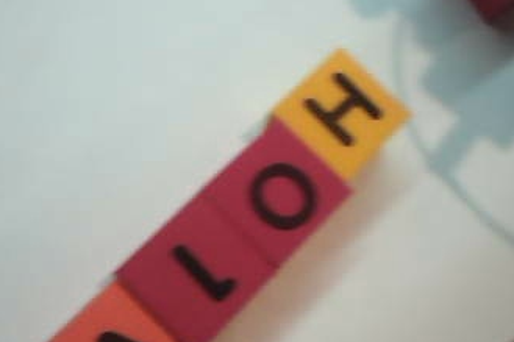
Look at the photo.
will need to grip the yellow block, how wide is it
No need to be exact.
5 cm
